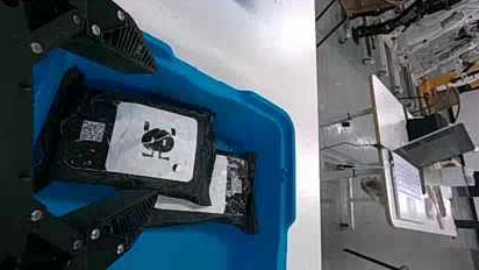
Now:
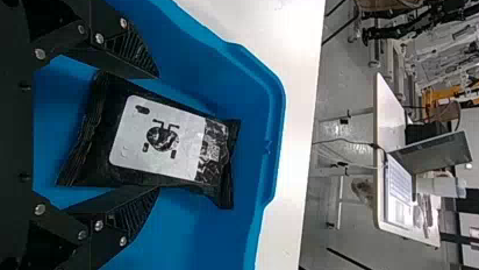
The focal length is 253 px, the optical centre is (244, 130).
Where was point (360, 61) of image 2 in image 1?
[354, 60]
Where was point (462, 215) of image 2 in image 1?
[476, 200]
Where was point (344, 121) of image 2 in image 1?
[346, 124]
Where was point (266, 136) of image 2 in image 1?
[282, 165]
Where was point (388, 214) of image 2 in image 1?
[401, 211]
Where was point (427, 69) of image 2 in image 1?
[420, 59]
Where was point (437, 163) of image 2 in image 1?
[443, 154]
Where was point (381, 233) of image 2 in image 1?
[396, 230]
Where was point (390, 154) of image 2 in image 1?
[394, 152]
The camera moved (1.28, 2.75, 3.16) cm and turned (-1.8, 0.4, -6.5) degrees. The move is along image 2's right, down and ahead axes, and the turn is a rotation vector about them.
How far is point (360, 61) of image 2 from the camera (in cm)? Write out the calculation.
Same point in image 1: (354, 60)
Lens distortion: small
Corrected for the turn = (354, 60) rotated by (1.8, -0.4, 6.5) degrees = (361, 65)
Parallax in y = 65 − 61 = 4 px, too small to triangulate
Estimated depth ≈ 293.3 cm
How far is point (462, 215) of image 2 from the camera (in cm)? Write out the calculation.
Same point in image 1: (476, 200)
Lens distortion: small
Corrected for the turn = (476, 200) rotated by (1.8, -0.4, 6.5) degrees = (462, 216)
Parallax in y = 216 − 215 = 1 px, too small to triangulate
Estimated depth ≈ 620.8 cm
